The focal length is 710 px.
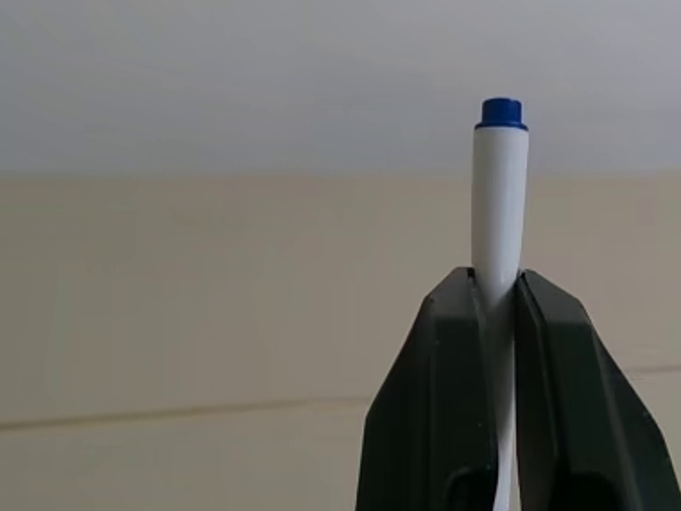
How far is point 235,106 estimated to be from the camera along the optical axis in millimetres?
1050

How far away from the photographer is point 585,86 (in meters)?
1.121

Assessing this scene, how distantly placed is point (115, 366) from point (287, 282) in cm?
15.4

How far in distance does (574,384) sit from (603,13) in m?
1.146

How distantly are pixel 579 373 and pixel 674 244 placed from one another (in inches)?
24.69

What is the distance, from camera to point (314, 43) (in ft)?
3.402

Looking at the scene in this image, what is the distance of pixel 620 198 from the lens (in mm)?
807

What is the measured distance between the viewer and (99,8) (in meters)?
0.984

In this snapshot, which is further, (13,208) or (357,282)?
(13,208)

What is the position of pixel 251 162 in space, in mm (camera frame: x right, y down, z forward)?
(-129, -139, 1081)

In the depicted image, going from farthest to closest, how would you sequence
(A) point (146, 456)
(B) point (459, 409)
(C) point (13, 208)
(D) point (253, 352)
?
(C) point (13, 208) → (D) point (253, 352) → (A) point (146, 456) → (B) point (459, 409)

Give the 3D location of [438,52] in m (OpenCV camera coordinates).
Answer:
(0.150, -0.308, 1.066)

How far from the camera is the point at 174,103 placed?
103.7 centimetres

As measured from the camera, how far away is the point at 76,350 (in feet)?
1.548

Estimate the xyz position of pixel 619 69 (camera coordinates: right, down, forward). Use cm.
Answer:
(45.9, -30.8, 112.0)

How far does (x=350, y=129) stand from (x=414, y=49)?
155 mm

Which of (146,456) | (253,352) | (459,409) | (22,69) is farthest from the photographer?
(22,69)

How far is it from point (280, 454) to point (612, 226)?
0.475 metres

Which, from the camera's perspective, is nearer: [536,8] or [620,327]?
[620,327]

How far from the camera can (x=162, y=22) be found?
3.280ft

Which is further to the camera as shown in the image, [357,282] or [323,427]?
[357,282]

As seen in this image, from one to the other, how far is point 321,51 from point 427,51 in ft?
0.525

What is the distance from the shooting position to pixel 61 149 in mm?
1036
